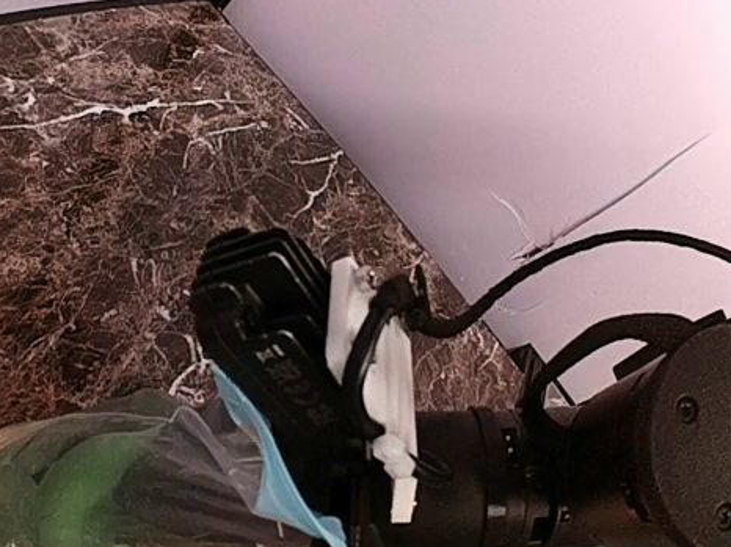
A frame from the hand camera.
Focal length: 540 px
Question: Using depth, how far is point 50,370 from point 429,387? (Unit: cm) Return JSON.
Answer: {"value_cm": 39.4}

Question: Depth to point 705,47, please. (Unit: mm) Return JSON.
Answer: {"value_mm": 538}

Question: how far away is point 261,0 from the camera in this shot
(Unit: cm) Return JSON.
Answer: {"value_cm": 72.2}

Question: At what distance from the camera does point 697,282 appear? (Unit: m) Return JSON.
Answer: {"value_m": 0.671}

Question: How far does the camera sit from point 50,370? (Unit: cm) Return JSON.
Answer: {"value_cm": 30.2}

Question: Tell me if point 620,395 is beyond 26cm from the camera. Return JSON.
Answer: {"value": false}

